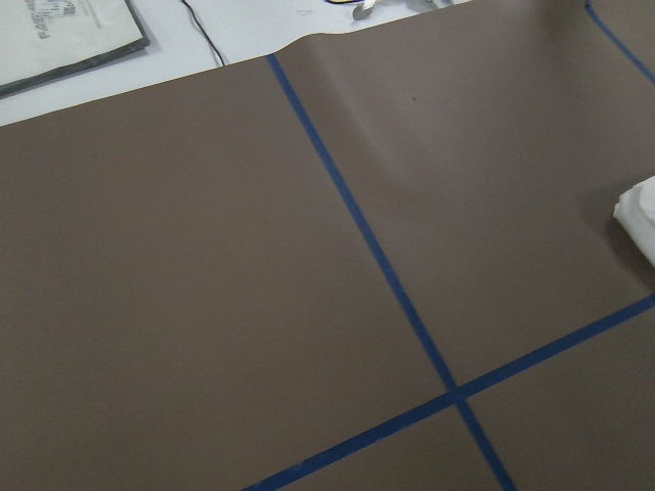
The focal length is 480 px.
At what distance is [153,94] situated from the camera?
1.616ft

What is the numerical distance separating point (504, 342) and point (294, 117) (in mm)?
294

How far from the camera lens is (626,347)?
396mm

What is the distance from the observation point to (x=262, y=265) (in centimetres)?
41.4

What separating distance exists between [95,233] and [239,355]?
17.2 cm

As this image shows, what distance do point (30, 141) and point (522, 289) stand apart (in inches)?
18.92

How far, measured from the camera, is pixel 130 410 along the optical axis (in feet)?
1.171

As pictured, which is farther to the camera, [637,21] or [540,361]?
[637,21]

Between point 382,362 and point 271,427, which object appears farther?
point 382,362

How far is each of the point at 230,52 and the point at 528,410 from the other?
0.581 metres

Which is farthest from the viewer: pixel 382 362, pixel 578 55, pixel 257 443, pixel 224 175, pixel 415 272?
pixel 578 55

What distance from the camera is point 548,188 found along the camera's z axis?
0.464 m

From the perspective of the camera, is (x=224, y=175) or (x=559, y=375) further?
(x=224, y=175)

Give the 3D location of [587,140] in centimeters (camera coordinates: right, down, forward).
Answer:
(27.0, -11.2, 49.4)

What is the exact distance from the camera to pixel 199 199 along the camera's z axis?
440 millimetres

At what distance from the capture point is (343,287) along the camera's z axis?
40.9 cm

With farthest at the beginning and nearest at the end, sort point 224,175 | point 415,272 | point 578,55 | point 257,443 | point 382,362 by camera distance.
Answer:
point 578,55
point 224,175
point 415,272
point 382,362
point 257,443

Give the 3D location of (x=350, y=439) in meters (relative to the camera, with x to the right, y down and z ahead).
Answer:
(0.017, 0.143, 0.356)

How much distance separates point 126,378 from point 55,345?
0.065 m

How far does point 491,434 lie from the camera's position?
36.1cm

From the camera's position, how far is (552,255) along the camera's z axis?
1.417ft

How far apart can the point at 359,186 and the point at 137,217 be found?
0.675ft

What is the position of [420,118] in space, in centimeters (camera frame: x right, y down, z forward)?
(9.6, -13.6, 49.7)
